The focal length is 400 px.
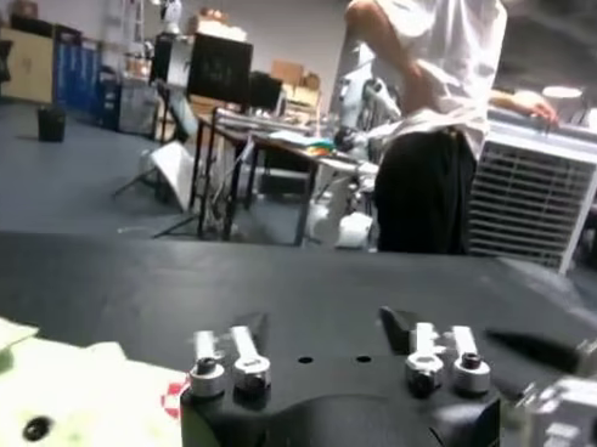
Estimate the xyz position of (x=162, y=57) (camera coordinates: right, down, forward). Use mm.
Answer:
(-935, -1141, 2773)

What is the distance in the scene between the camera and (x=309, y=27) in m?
7.075

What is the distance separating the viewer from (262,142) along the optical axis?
210.3 centimetres

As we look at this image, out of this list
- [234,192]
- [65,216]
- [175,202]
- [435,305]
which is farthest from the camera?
[175,202]

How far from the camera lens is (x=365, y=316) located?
497 millimetres

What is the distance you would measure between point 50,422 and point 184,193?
3.093 meters

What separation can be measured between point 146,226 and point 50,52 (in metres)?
5.615

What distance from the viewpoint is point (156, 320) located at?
40.5 cm

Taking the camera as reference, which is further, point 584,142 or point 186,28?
point 186,28

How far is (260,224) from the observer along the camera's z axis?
324.6 centimetres

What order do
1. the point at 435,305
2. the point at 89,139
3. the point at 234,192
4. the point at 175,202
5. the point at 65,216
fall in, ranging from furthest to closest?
the point at 89,139 > the point at 175,202 > the point at 65,216 > the point at 234,192 > the point at 435,305

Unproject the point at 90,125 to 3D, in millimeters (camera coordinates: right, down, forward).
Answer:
(-3057, -1439, 5954)

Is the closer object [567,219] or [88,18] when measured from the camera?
[567,219]

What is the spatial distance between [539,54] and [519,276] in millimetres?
6321

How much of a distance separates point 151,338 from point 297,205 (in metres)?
3.677

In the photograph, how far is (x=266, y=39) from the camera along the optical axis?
7083mm

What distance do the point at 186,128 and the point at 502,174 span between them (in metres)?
3.022

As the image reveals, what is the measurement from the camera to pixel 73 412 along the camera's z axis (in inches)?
10.50

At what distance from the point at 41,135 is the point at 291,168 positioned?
2788 millimetres

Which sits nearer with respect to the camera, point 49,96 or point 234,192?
point 234,192

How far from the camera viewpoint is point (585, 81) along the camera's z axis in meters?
5.514

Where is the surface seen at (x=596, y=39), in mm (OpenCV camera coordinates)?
(4041, -2495, 5245)

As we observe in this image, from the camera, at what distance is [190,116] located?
364.4cm
